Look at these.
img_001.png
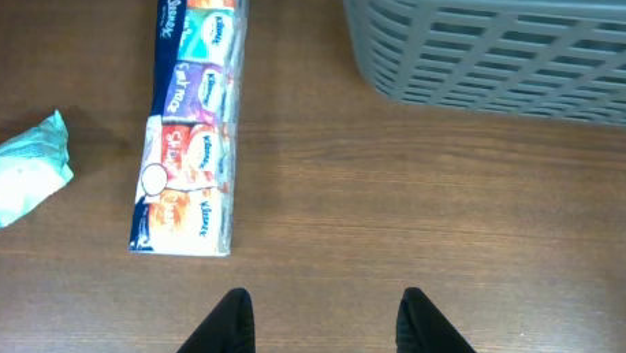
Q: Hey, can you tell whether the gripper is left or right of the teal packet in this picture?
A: right
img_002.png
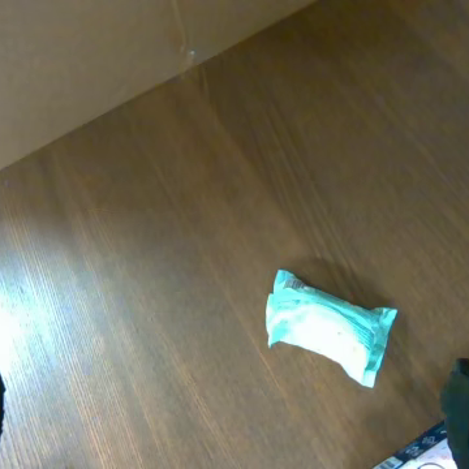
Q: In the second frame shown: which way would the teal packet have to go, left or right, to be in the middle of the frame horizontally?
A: left
